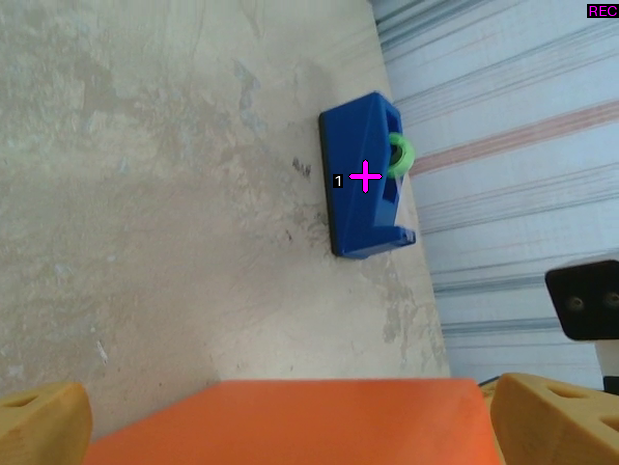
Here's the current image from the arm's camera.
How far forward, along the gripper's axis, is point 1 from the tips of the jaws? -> 11.9 inches
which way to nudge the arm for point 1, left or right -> right
